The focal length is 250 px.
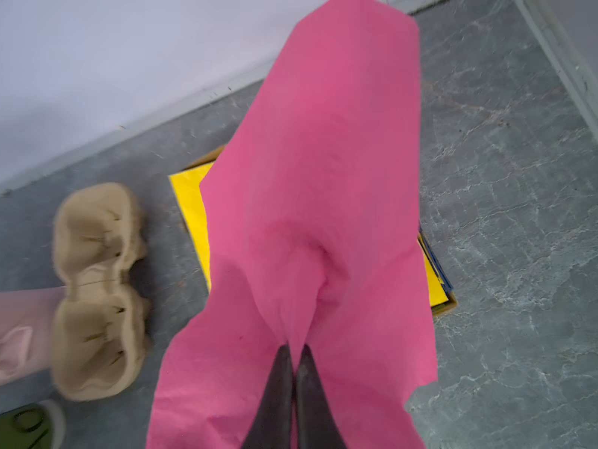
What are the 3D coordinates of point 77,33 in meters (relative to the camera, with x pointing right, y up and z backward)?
(-0.232, 0.187, -0.250)

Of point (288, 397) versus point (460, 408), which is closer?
point (288, 397)

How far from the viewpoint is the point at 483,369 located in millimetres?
244

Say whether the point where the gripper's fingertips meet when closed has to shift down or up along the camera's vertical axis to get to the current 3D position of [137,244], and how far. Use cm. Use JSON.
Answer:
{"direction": "up", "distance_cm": 2.7}

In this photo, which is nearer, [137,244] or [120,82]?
[137,244]

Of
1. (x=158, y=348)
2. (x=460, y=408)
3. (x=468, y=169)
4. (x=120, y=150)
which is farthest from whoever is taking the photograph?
(x=120, y=150)

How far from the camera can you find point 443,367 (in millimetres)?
249

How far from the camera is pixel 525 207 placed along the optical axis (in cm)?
25.6

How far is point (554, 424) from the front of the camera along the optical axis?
0.229 m

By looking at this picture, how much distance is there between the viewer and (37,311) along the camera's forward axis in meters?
0.269

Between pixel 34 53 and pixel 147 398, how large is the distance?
379mm

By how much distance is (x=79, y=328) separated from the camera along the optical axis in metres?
0.280

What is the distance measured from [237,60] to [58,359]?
0.391 m

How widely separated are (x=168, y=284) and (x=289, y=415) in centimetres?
29.4

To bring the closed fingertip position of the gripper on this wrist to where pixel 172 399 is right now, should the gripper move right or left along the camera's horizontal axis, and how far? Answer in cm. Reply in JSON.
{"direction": "left", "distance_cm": 4.7}

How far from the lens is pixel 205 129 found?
13.17 inches

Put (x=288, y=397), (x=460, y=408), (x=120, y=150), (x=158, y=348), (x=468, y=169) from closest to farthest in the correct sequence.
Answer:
(x=288, y=397) < (x=460, y=408) < (x=468, y=169) < (x=158, y=348) < (x=120, y=150)

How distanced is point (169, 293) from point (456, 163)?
35.8 cm

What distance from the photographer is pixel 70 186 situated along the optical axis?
362mm

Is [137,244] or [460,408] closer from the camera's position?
[460,408]

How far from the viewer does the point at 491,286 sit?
25.1 cm

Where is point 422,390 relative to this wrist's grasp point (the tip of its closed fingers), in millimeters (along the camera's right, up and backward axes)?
(122, -100, -153)

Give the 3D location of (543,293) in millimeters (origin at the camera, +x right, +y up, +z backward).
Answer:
(228, -60, -244)

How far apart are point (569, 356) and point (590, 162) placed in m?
0.173

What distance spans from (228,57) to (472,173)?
12.73 inches

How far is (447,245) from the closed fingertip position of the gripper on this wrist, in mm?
230

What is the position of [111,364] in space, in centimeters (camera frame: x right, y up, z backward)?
(-20.6, -14.4, -27.6)
